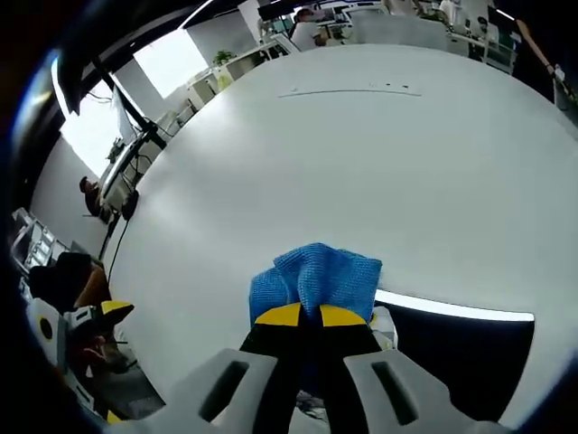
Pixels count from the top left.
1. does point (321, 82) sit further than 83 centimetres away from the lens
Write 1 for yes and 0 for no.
0
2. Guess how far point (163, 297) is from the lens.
About 19.1 centimetres
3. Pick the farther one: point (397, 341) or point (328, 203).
Point (328, 203)
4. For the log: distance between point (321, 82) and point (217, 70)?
About 389.0 centimetres
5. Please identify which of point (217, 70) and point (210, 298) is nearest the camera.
Point (210, 298)
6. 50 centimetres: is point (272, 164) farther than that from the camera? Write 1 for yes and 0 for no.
0
